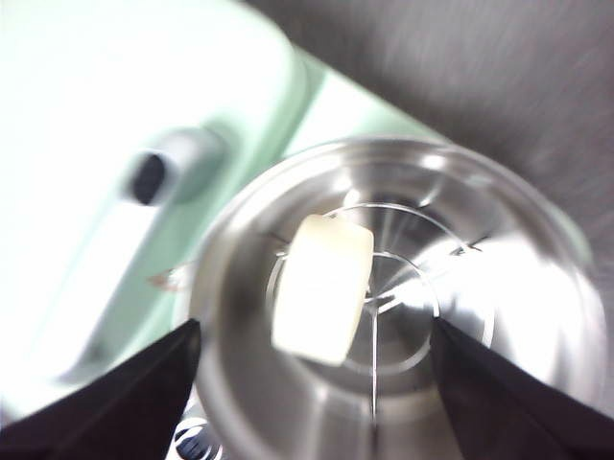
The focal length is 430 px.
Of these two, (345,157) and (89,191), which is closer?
(345,157)

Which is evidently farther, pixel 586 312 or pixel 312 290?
pixel 312 290

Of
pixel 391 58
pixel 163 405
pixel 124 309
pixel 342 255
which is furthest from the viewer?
pixel 391 58

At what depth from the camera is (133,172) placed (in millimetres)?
181

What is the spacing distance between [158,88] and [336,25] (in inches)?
5.43

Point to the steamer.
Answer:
(499, 278)

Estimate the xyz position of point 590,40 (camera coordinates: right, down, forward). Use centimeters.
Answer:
(17.5, -12.0, 27.5)

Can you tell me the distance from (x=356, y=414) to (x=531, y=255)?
0.354 feet

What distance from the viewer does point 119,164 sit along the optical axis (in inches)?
8.65

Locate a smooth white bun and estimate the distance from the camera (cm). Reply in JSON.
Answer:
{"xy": [321, 288], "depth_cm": 17.6}

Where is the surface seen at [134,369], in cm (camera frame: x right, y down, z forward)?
(-3.8, 3.0, 9.2)

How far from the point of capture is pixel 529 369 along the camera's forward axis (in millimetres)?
158

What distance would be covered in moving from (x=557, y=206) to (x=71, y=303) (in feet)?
0.941

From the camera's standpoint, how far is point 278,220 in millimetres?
171

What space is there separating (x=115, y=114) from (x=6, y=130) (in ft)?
0.215

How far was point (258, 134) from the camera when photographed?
0.689ft

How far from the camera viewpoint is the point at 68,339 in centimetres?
19.9

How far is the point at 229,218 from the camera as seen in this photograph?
6.39 inches

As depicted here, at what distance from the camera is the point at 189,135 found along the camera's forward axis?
0.186 meters
